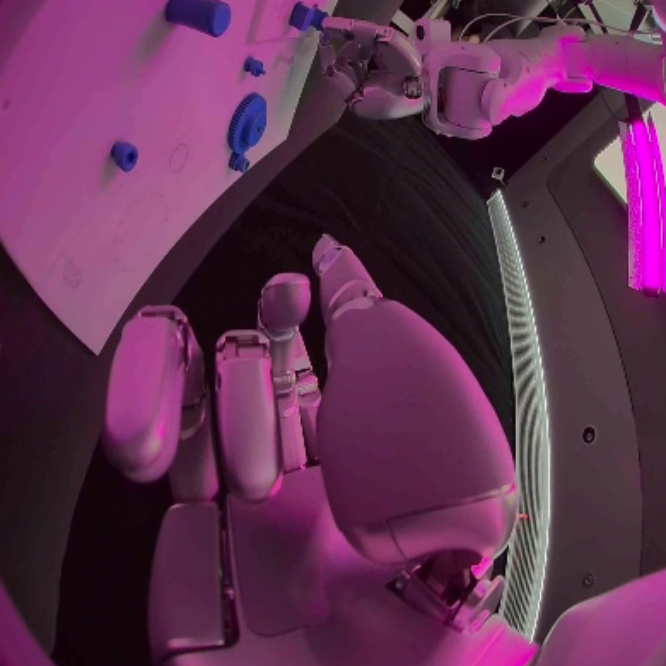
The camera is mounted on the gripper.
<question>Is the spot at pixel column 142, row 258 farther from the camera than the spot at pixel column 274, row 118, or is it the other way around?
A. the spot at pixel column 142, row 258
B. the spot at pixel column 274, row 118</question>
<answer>B.</answer>
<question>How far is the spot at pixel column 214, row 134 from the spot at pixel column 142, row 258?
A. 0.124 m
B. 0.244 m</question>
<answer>A.</answer>
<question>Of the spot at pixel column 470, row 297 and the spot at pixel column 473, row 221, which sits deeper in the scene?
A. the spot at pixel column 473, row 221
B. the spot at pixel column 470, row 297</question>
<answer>A.</answer>
